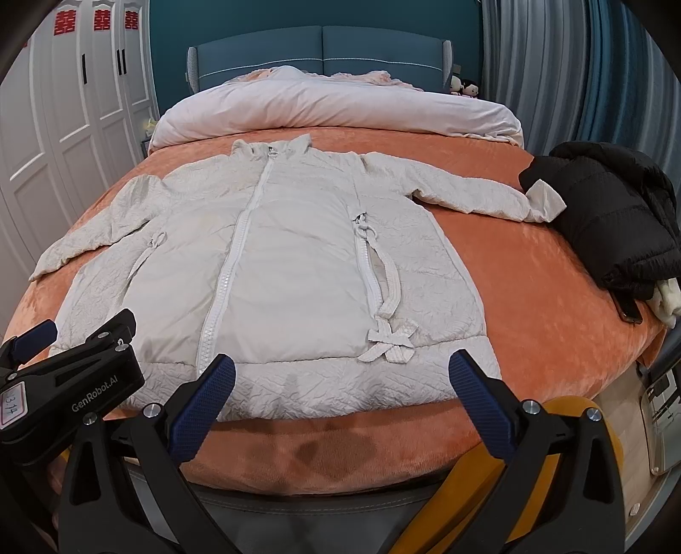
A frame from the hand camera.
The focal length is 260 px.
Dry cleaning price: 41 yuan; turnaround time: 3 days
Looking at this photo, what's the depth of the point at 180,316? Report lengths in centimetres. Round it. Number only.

19

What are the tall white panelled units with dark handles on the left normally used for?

Storing clothes and belongings

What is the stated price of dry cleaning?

41 yuan

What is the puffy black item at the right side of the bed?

A black padded jacket

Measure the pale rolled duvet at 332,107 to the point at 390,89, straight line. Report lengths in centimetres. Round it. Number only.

24

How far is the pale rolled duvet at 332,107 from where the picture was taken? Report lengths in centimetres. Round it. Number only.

80

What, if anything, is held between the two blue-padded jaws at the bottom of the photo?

The jaws are open and are not holding anything.

